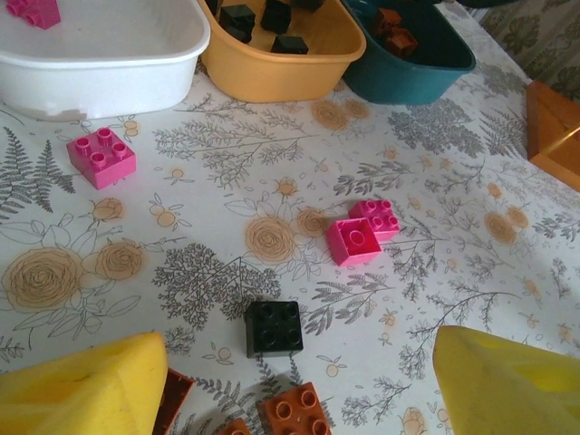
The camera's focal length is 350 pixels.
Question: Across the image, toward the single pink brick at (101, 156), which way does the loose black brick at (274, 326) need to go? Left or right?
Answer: Left

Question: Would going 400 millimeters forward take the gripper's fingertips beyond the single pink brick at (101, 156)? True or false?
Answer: True

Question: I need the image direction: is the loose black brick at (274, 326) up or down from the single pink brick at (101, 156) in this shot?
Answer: Down

